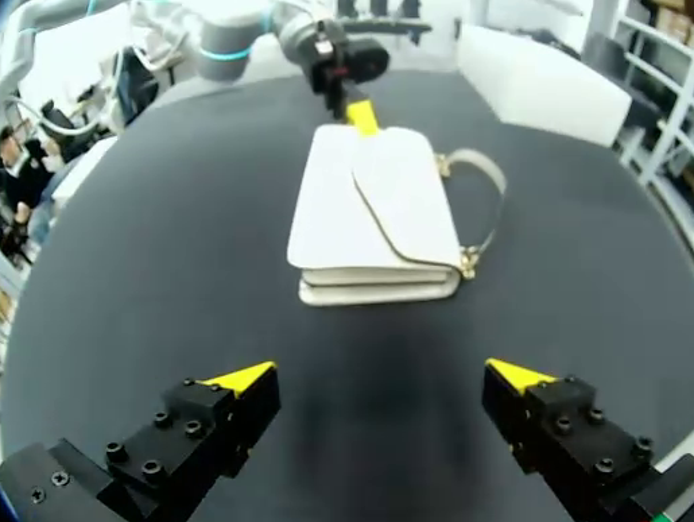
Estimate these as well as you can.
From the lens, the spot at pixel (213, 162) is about 39.6 cm away.
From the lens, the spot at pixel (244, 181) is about 35.7 cm away.
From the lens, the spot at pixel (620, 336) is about 19.0 cm away.
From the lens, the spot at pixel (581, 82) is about 32.4 cm away.
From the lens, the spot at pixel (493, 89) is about 44.7 cm away.
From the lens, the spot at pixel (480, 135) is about 40.3 cm away.
